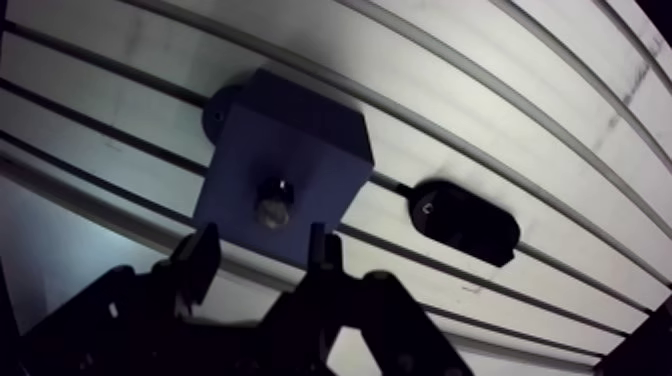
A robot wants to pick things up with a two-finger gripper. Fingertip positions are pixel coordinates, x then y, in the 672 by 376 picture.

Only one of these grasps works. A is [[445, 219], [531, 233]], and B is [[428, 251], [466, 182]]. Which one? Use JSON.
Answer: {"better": "B", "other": "finger_hits_object"}

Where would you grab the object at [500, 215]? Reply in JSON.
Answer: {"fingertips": [[459, 261], [515, 190]]}

